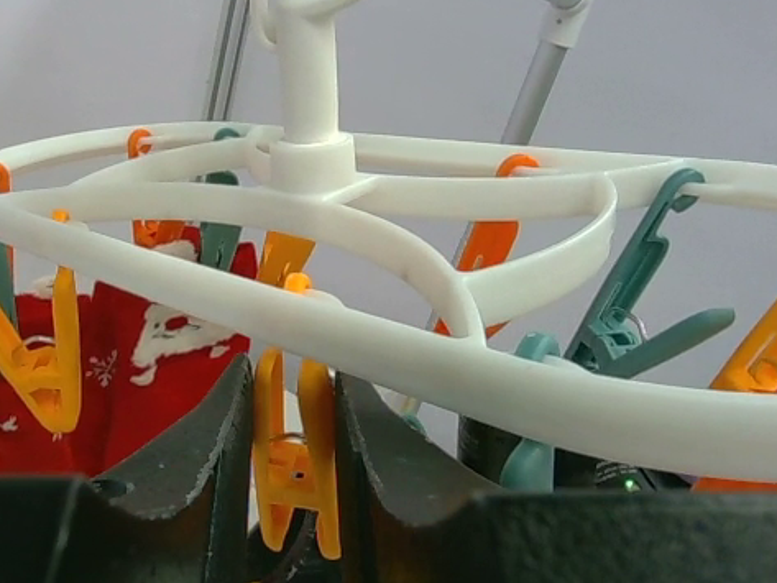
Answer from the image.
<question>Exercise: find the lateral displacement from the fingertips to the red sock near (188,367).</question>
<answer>left 31 millimetres</answer>
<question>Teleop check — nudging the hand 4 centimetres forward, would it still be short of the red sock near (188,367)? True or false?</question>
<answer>false</answer>
